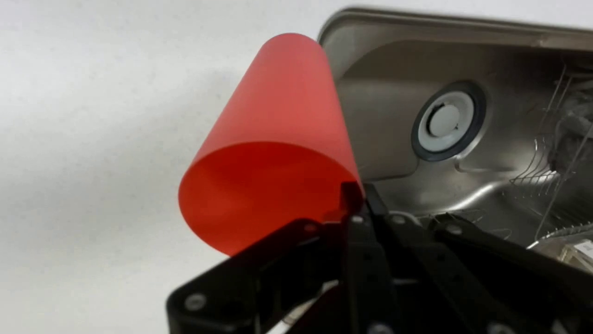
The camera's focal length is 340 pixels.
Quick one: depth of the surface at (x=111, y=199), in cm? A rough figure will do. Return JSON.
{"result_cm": 35}
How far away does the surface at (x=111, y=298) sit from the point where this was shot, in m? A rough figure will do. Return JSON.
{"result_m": 0.41}
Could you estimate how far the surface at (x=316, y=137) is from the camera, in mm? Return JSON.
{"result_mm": 151}
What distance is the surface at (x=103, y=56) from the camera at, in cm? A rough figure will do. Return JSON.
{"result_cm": 29}
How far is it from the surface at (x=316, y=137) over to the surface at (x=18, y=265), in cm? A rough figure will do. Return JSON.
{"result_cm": 38}
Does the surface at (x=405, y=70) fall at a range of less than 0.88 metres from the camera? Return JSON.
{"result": true}
